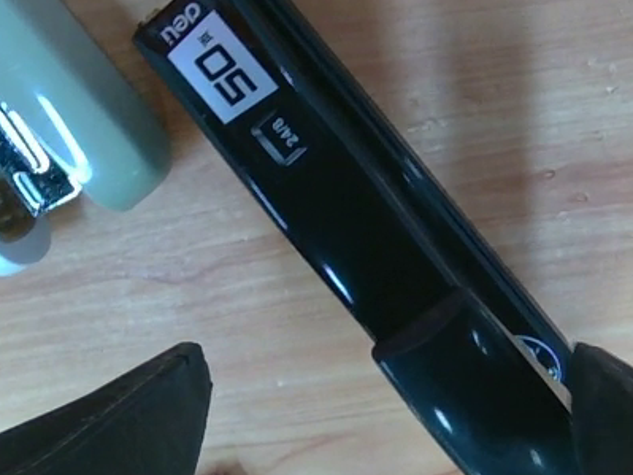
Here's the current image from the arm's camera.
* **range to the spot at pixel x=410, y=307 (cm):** 14
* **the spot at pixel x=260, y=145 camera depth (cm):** 14
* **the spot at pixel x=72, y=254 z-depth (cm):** 20
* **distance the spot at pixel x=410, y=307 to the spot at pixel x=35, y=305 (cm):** 12
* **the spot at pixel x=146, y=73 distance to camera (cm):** 18
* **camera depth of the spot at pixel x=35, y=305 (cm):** 20
